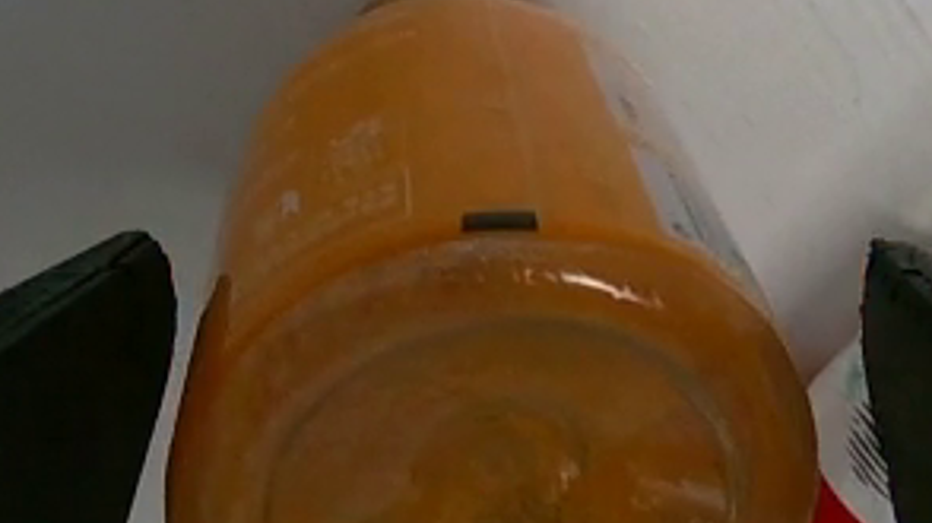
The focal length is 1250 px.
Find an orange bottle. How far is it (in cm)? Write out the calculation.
Position in the image: (492, 470)
Endpoints: (210, 307), (813, 458)
Span in the image = √((813 − 210)² + (458 − 307)²) = 622 px
Real span ≈ 6.1 cm
Distance from the camera = focal length × real span ÷ span in the image = 1250 × 6.1 ÷ 622 = 12.3 cm
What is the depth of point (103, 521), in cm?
12.8
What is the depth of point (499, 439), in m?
0.118
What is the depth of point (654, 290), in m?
0.113
